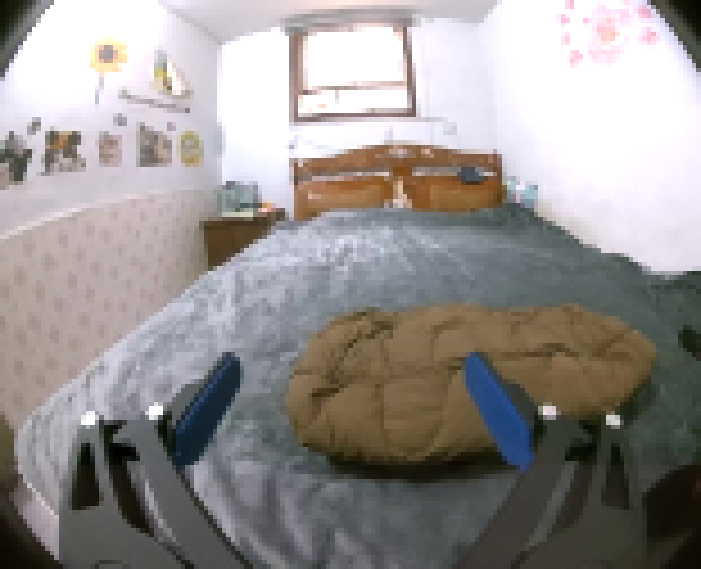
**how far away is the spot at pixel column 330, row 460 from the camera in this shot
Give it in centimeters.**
26

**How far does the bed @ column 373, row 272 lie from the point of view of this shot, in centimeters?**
90

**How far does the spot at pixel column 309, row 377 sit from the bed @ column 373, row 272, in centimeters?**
63

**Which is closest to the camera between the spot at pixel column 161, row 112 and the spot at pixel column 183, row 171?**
spot at pixel column 161, row 112

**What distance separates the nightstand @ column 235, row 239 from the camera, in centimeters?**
199

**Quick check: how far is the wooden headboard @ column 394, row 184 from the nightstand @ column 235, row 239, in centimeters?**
134

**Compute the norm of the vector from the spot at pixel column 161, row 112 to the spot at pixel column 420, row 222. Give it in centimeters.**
197

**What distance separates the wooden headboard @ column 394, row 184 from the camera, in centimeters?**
204

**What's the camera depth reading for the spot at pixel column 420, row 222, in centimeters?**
166

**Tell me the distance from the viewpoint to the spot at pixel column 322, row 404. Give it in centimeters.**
27

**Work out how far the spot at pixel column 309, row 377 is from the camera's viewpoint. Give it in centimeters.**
30

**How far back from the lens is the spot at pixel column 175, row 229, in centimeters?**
165

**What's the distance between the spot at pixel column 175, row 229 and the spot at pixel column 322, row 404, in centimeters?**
191

